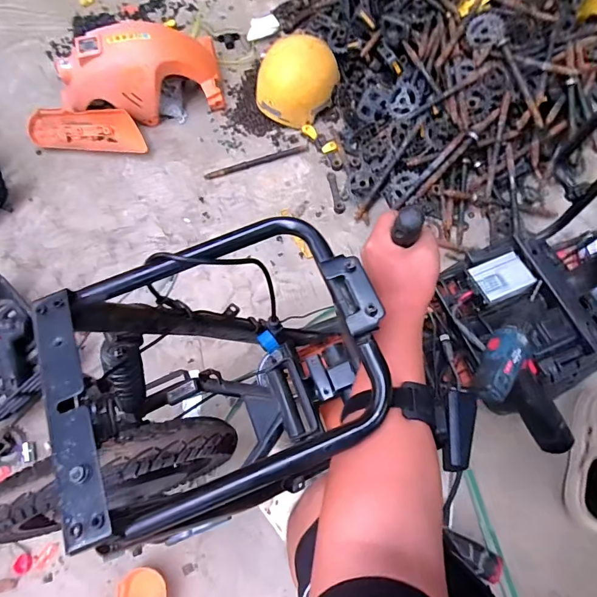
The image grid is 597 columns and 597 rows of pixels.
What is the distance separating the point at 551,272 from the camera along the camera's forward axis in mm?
729

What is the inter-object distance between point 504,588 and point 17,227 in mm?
1446

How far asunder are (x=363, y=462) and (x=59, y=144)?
1.334 meters

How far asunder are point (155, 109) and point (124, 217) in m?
0.328

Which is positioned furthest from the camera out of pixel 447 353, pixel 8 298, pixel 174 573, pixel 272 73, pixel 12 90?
pixel 12 90

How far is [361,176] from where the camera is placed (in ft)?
3.736

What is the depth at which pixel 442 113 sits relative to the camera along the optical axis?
110.3 centimetres

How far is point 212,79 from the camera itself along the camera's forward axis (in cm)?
122.8

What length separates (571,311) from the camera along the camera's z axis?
70.7 cm

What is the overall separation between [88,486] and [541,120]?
1195mm

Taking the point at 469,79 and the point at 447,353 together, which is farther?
the point at 469,79

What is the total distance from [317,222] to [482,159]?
1.544 feet

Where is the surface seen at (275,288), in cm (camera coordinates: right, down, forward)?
(-5.9, -2.5, 106.6)

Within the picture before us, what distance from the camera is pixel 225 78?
131.9cm

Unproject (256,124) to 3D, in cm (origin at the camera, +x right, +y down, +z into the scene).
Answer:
(-12.3, -51.5, 124.5)

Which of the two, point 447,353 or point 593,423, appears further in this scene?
point 593,423

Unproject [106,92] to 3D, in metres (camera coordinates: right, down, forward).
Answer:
(-0.532, -0.570, 1.167)

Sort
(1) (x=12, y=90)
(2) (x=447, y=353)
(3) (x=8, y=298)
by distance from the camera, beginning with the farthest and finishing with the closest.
(1) (x=12, y=90)
(3) (x=8, y=298)
(2) (x=447, y=353)

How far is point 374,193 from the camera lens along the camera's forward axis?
1.116 metres

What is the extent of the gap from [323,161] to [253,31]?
52.8 centimetres

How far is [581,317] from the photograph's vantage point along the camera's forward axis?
700mm

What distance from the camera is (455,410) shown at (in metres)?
0.392

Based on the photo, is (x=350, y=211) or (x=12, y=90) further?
(x=12, y=90)
